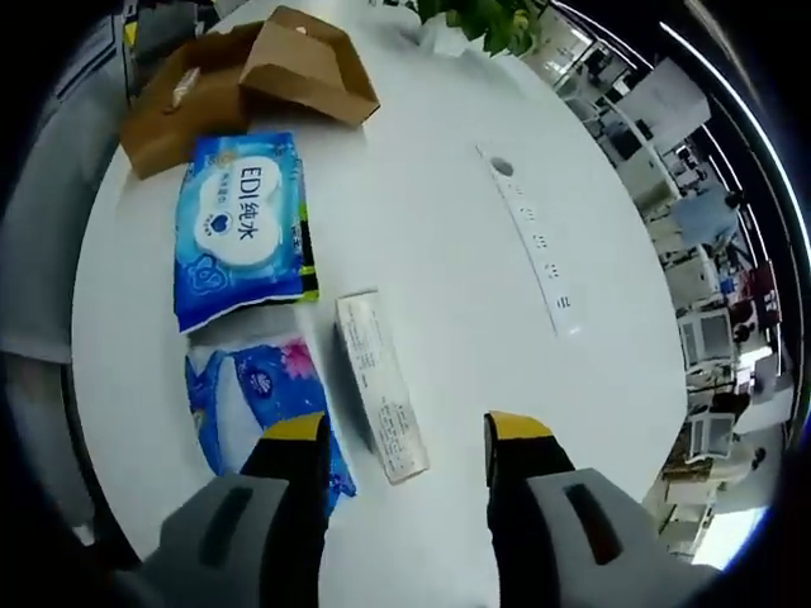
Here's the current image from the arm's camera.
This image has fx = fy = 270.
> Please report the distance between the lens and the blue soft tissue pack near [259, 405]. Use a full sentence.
The estimated depth of the blue soft tissue pack near [259, 405] from the camera is 0.126 metres.
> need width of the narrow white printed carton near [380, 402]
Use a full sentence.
The narrow white printed carton near [380, 402] is roughly 0.027 metres across.
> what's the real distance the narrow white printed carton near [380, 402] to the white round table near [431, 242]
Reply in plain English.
Straight-line distance, the narrow white printed carton near [380, 402] to the white round table near [431, 242]: 0.169 metres.
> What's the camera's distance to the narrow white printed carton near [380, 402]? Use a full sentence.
From the viewpoint of this photo, the narrow white printed carton near [380, 402] is 0.144 metres away.
